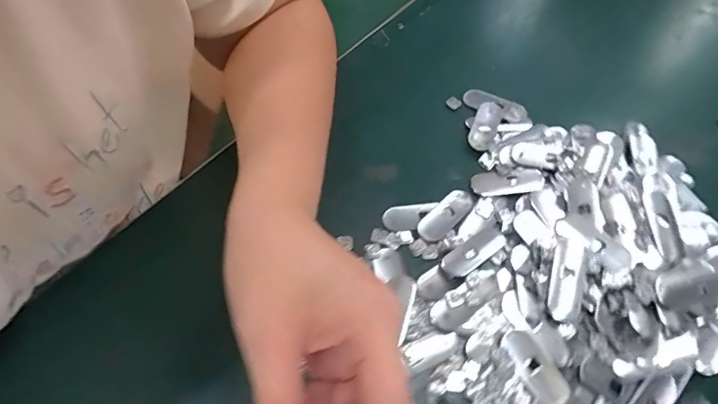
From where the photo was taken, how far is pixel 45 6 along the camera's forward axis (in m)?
0.21

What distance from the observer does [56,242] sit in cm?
26.6

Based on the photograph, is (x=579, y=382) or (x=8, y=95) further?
(x=579, y=382)

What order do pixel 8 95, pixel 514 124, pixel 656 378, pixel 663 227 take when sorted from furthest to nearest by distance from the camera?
pixel 514 124
pixel 663 227
pixel 656 378
pixel 8 95

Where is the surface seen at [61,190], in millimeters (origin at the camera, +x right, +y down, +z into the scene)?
(-155, -6, 248)

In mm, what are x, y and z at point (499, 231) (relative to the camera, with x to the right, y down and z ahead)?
(95, 20, 324)

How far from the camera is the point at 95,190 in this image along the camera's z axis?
26.3 centimetres

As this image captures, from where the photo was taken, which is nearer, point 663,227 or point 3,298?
point 3,298

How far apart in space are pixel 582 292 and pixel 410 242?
11.0 cm

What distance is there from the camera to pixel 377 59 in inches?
16.10

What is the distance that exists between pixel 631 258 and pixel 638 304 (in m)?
0.03

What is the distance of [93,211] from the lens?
27.2 cm

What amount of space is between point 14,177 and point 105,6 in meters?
0.09

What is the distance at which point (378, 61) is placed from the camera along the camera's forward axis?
409 mm

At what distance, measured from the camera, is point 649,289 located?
0.936 ft

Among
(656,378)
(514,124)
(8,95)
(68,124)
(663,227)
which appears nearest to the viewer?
(8,95)

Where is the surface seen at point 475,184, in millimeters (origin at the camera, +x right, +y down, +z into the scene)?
(84, -13, 342)

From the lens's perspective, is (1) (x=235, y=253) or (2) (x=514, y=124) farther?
(2) (x=514, y=124)

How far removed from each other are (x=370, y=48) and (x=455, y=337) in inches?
9.99

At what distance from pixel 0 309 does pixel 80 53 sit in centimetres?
14.3

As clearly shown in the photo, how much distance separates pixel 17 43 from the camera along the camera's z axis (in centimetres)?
20.3

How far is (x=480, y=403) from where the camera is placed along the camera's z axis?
271 millimetres
